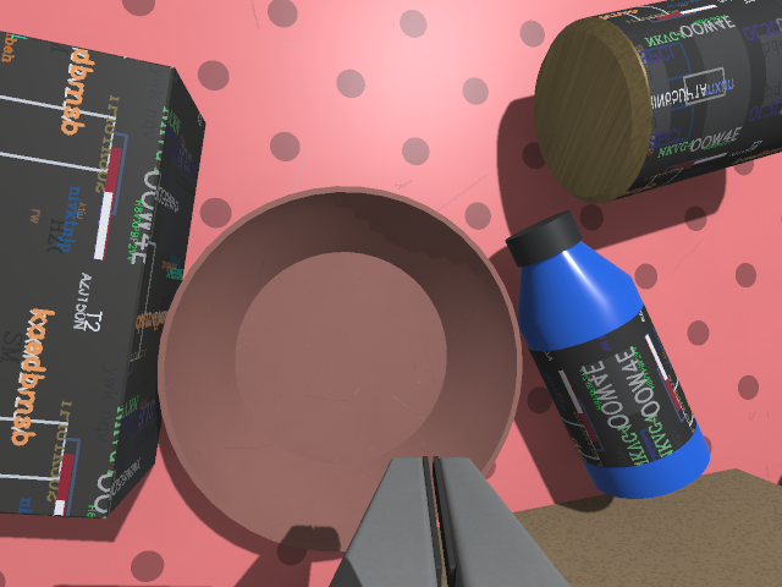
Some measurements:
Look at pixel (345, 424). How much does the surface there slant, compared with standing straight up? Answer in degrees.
90
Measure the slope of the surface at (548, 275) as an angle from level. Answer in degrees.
50
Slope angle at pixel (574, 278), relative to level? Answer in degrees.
31
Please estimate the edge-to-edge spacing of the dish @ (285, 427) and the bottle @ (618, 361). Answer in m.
0.009
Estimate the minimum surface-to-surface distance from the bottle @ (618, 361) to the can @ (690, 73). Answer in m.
0.010
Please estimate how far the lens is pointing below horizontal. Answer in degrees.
80
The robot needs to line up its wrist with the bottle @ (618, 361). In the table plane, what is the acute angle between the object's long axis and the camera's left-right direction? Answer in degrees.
63
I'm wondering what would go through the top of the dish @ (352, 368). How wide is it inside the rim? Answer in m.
0.134
